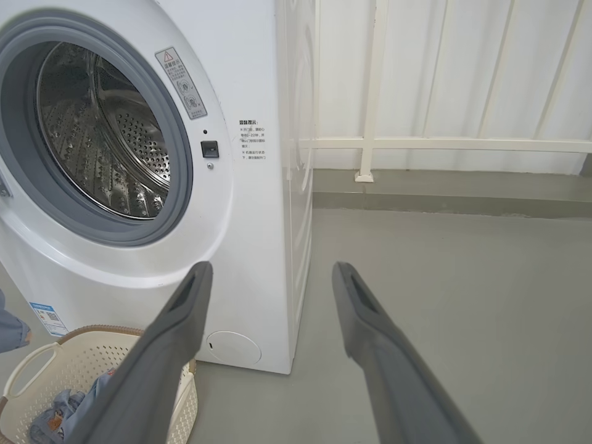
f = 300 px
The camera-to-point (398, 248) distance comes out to 38.4 inches.
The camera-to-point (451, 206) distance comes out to 45.2 inches.
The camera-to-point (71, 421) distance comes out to 16.9 inches.
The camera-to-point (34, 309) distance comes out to 23.4 inches.
